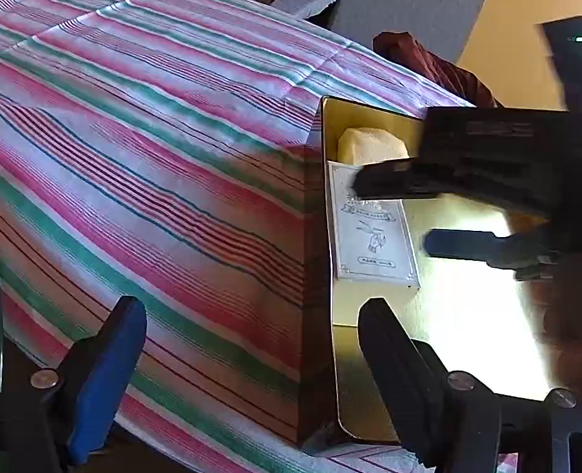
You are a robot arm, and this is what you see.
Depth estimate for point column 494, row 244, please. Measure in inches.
8.1 in
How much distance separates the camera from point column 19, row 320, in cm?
18.5 cm
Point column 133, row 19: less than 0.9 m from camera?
Yes
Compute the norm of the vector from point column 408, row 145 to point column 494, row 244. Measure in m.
0.164 m
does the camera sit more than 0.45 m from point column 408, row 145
No
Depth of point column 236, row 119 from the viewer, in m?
0.345 m
